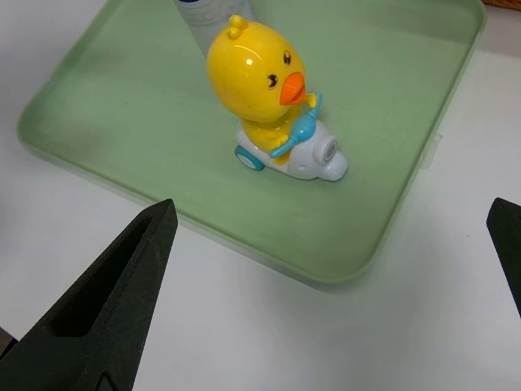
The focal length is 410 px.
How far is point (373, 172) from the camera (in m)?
0.302
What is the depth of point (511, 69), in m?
0.309
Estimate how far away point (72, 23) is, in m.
0.463
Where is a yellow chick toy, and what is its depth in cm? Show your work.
Position in the image: (257, 73)
Opposite edges: (223, 30), (293, 122)
Apparent size = √((293 - 223)² + (122 - 30)²) = 116 px
Real size ≈ 6.8 cm
Depth = focal length · real size / apparent size = 410 · 6.8 / 116 = 24.0 cm
